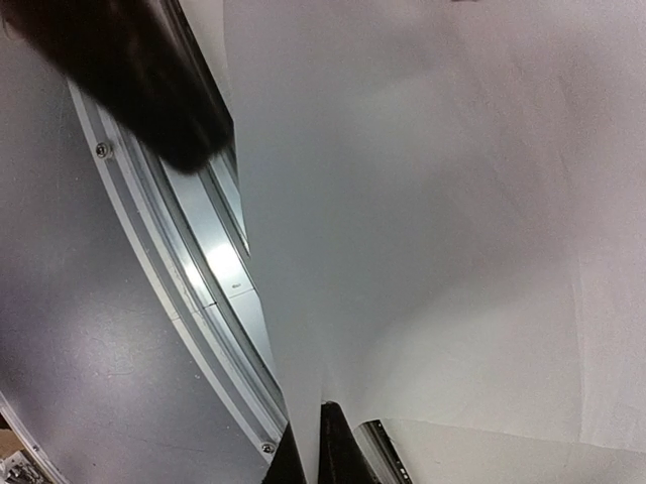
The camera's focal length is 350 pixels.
Taking depth into account, pixel (x=417, y=373) and pixel (x=51, y=158) are 31 centimeters apart.
Pixel (x=243, y=102) is at a depth of 18 centimeters.
Relative to the camera, pixel (x=405, y=330) sits at a depth of 20 centimeters.
